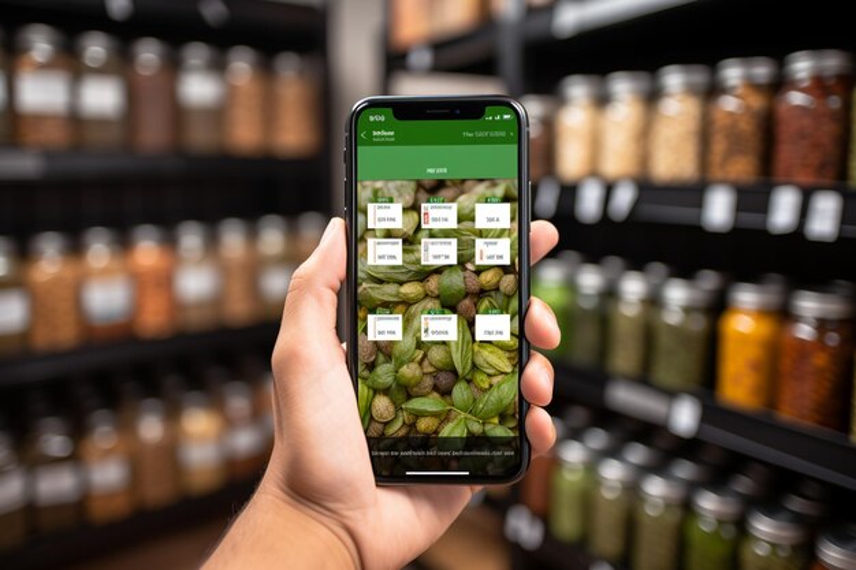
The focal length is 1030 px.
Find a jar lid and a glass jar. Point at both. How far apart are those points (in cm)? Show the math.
Jar lid: at (818, 63), depth ~ 97.2 cm
Glass jar: at (817, 360), depth ~ 97.7 cm
Offset across the image ~ 28.0 cm
Depth offset = 97.7 - 97.2 = 0.5 cm
Straight-line distance = sqrt(offset across the image**2 + depth offset**2) = sqrt(28.0**2 + 0.5**2) = 28.0 cm
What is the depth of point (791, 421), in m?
0.99
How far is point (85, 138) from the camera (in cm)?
142.1
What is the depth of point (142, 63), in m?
1.46
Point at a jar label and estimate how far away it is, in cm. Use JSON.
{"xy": [43, 92], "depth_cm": 135.8}
